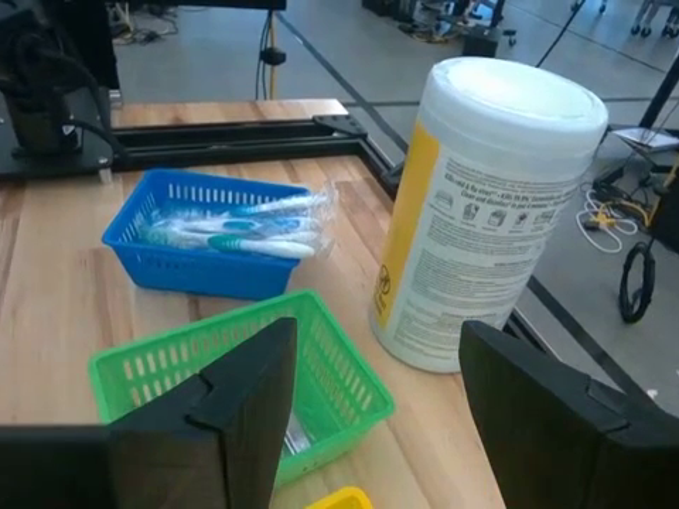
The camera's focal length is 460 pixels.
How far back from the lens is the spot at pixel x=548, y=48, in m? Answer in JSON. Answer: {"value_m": 4.092}
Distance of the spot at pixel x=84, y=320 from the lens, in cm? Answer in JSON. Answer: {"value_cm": 35.7}
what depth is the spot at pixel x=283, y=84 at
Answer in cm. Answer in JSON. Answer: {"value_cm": 288.8}
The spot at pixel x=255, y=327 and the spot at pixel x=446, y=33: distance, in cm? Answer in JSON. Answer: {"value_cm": 458.4}
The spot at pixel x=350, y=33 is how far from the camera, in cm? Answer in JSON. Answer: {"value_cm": 397.2}
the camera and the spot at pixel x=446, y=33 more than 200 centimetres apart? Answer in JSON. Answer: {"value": true}
